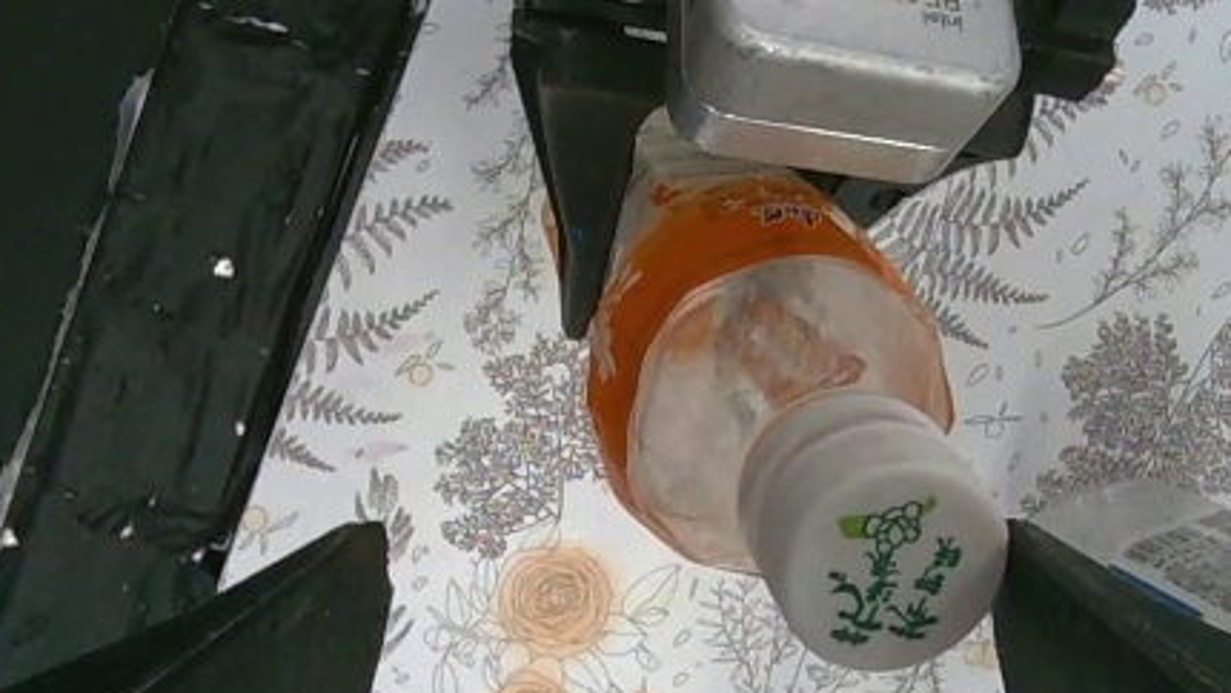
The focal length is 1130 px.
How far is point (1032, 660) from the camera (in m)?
0.130
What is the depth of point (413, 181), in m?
0.364
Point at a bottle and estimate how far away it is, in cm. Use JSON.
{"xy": [768, 390], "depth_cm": 15.9}
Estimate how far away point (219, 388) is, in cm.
36.8
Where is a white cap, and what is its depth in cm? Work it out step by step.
Position in the image: (877, 534)
Edge pixels: (804, 405), (940, 650)
Size in pixels = √((940 − 804)² + (650 − 405)²) = 280 px
True size ≈ 3.5 cm
Depth = focal length × true size ÷ size in pixels = 1130 × 3.5 ÷ 280 = 14.1 cm
